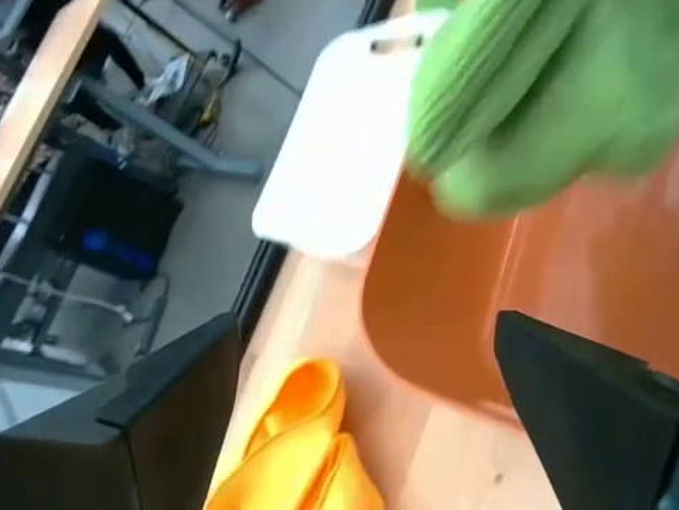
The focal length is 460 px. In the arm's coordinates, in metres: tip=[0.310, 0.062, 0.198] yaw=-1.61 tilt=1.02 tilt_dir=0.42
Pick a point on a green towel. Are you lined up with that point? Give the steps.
Green towel: at (556, 82)
Going straight down, the gripper lands at: (503, 413)
Offset right in the picture ≈ 0.056 m
Offset up in the picture ≈ 0.055 m
Picture right, in the arm's axes = (cos(yaw), sin(yaw)) = (cos(-1.61), sin(-1.61)) = (-0.039, -0.999)
Picture up, in the arm's axes = (-sin(yaw), cos(yaw)) = (0.999, -0.039)
Move = offset right × picture right + offset up × picture up = 0.056 × (-0.039, -0.999) + 0.055 × (0.999, -0.039) = (0.053, -0.058) m
New position = tip + move = (0.310, 0.062) + (0.053, -0.058) = (0.363, 0.004) m
Length of the move = √(0.053² + (-0.058)²) = 0.079 m
Lined up (within 0.02 m)? 0.079 ≥ 0.02, so no
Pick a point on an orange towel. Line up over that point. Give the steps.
Orange towel: at (299, 472)
Going straight down, the gripper lands at: (503, 413)
Offset right in the picture ≈ -0.169 m
Offset up in the picture ≈ -0.007 m
Picture right, in the arm's axes = (cos(yaw), sin(yaw)) = (cos(-1.61), sin(-1.61)) = (-0.039, -0.999)
Picture up, in the arm's axes = (-sin(yaw), cos(yaw)) = (0.999, -0.039)
Move = offset right × picture right + offset up × picture up = -0.169 × (-0.039, -0.999) + (-0.007) × (0.999, -0.039) = (0.000, 0.169) m
New position = tip + move = (0.310, 0.062) + (0.000, 0.169) = (0.310, 0.231) m
Length of the move = √(0.000² + 0.169²) = 0.169 m
Lined up to begin with (within 0.02 m)? 0.169 ≥ 0.02, so no
